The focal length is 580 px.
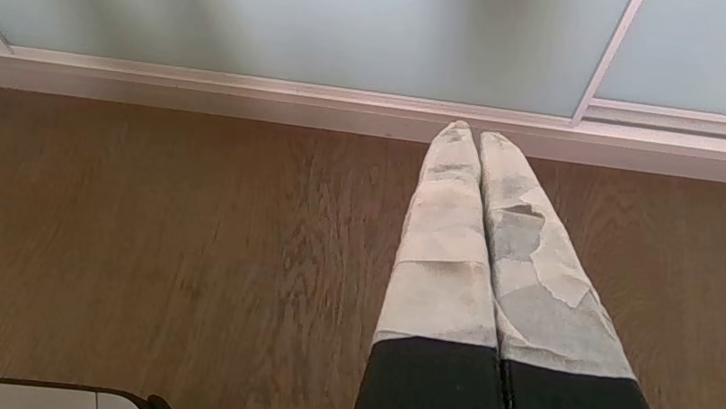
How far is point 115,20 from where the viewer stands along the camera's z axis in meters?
0.774

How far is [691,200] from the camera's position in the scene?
844mm

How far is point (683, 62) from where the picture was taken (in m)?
0.650

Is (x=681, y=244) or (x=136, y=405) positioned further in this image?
(x=681, y=244)

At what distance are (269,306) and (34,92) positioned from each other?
51.3cm

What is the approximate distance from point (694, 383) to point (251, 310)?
1.929 ft

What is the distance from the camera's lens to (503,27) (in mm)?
655

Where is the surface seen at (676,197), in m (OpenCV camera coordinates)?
(0.483, -0.010, 0.848)

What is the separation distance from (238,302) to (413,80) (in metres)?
0.374

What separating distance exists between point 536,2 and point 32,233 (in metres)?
0.721

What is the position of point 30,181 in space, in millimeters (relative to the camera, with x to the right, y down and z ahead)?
(-468, -34, 866)

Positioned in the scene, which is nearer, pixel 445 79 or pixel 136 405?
pixel 136 405

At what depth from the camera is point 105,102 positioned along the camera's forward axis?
0.922m

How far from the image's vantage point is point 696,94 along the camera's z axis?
69.9 centimetres

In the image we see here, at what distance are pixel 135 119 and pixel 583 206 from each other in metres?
0.690

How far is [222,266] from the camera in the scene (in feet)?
2.643

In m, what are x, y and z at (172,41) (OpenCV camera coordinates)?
(-0.252, -0.218, 0.791)

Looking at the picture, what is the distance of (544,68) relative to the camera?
0.707 m

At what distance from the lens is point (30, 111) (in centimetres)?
91.7

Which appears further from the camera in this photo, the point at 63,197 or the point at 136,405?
the point at 63,197

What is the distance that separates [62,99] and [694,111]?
92.4cm
